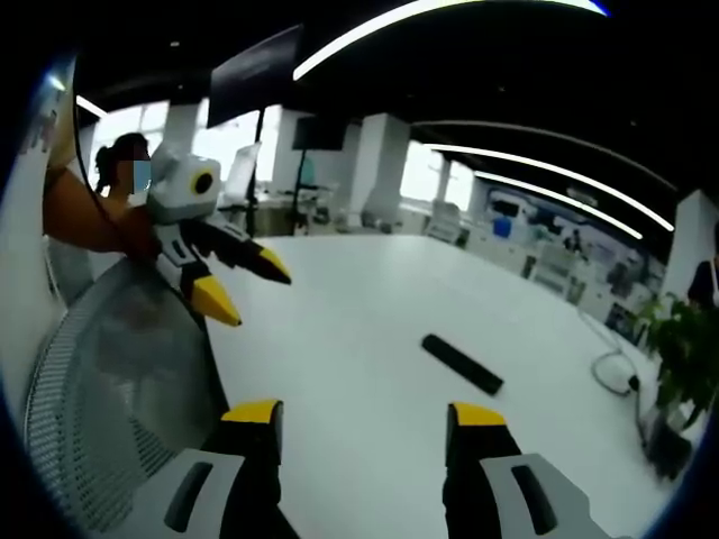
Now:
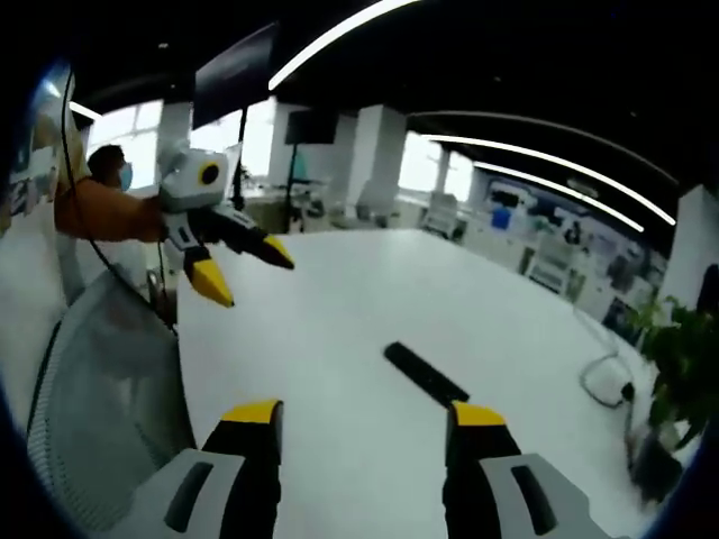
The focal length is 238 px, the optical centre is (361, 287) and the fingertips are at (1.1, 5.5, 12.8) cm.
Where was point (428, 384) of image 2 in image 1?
[466, 371]
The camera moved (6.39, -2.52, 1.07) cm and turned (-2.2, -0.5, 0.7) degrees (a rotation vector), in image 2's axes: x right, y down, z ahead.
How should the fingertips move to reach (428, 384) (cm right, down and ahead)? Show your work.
Same point in image 1: (466, 371)
Lens distortion: too large to triangulate
Estimated depth: about 30.1 cm
Right of the camera: about 9.3 cm
Down from the camera: about 13.5 cm
From the fingertips = (right, down, depth) - fingertips = (9.3, 13.5, 30.1) - (1.1, 5.5, 12.8) = (8.2, 8.0, 17.3) cm
Between the fingers? no
